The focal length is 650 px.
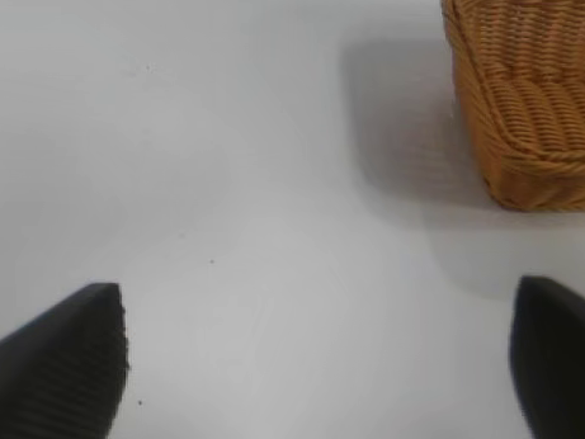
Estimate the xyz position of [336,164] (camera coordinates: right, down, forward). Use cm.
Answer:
(3.3, -4.1, 48.3)

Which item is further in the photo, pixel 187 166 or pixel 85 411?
pixel 187 166

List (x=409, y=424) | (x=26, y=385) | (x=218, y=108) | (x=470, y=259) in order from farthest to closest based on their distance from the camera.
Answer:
(x=218, y=108) > (x=470, y=259) > (x=409, y=424) > (x=26, y=385)

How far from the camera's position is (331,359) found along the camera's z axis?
1.288ft

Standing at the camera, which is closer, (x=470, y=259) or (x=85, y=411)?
(x=85, y=411)

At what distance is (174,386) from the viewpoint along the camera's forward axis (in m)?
0.379

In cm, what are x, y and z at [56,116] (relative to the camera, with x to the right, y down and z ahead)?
(-17.5, -7.7, 49.7)

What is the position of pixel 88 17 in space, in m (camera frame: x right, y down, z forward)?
(-0.174, -0.173, 0.565)

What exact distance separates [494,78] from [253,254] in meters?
0.264

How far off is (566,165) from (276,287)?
0.623ft

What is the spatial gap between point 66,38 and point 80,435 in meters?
0.500

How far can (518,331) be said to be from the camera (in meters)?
0.121

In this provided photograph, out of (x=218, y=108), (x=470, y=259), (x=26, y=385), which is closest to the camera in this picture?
(x=26, y=385)

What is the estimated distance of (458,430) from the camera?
1.218 feet

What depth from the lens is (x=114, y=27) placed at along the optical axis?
559 mm

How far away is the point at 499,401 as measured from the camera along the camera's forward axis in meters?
0.382

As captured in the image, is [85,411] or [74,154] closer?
[85,411]

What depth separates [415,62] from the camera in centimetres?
55.4

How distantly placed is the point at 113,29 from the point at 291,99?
16.8cm

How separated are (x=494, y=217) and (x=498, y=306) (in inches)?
2.82

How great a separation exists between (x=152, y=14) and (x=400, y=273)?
32.1 centimetres

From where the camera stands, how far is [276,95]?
0.522 meters

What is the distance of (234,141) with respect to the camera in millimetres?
491
